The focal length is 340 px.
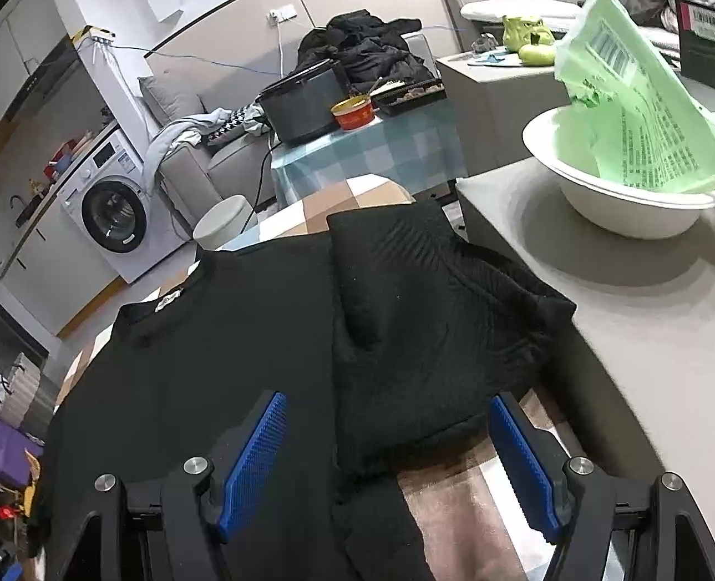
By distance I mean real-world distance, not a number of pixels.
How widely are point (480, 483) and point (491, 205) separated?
18.1 cm

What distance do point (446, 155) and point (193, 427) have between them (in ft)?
3.233

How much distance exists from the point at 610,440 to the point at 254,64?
2.568 m

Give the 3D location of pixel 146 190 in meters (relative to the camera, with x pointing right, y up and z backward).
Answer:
(-1.261, 0.607, -1.699)

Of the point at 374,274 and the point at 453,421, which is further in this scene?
the point at 374,274

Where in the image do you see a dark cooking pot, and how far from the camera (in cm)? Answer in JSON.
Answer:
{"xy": [304, 106], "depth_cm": 96.2}

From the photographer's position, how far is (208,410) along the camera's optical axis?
256 mm

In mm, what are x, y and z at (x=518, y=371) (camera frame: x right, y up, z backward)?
(83, -41, -159)

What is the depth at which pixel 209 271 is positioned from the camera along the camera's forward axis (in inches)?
15.95

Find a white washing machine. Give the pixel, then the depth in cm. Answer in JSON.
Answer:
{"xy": [115, 206], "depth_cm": 179.2}

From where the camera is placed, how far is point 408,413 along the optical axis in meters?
0.169

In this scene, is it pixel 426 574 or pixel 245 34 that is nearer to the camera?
pixel 426 574

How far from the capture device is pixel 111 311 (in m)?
1.853

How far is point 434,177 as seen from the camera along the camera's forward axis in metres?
1.009

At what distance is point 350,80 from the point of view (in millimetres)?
1127

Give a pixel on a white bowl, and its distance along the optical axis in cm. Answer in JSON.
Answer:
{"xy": [632, 212], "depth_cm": 13.1}

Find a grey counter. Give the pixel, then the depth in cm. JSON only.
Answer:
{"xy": [675, 345], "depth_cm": 10.6}

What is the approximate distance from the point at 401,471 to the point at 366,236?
7.10 inches

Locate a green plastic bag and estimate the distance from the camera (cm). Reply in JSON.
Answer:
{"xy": [642, 112], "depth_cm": 11.8}

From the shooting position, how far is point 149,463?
24.3 cm

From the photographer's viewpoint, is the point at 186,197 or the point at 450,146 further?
the point at 186,197

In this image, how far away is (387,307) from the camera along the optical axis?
222 millimetres
